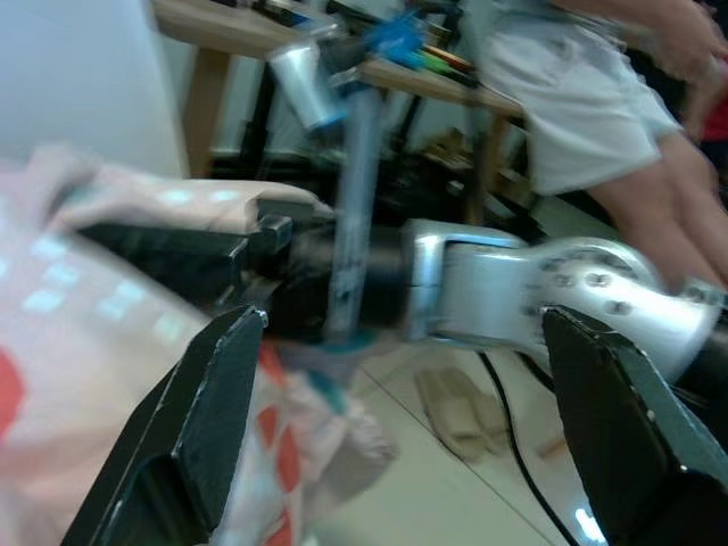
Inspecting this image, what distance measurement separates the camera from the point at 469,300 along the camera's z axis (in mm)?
205

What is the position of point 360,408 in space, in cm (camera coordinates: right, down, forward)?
(-0.3, 7.5, 25.7)

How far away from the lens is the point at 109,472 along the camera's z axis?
0.065 m

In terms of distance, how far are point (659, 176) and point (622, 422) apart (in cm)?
99.9

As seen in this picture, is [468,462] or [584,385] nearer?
[584,385]

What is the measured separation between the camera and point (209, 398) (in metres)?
0.077

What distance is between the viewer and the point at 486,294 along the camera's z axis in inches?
8.00

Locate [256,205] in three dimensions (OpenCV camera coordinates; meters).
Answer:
(-0.048, -0.030, 0.206)

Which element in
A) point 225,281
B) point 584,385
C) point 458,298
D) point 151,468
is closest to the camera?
point 151,468

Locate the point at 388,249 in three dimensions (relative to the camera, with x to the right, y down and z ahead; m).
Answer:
(0.010, -0.010, 0.201)

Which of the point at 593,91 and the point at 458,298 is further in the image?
the point at 593,91

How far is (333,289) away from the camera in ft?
0.638

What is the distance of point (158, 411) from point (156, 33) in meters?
0.401

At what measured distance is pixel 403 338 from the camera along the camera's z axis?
0.215 meters

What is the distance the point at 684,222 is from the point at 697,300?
862 millimetres

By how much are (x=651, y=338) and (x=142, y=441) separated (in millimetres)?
180

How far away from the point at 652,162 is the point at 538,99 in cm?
25.1

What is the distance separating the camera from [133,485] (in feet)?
0.207

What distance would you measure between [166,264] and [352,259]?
71 millimetres

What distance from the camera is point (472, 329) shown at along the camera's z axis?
206mm

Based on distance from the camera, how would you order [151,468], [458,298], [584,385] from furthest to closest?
[458,298]
[584,385]
[151,468]

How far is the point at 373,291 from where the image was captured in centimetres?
20.0

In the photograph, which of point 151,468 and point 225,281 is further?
point 225,281
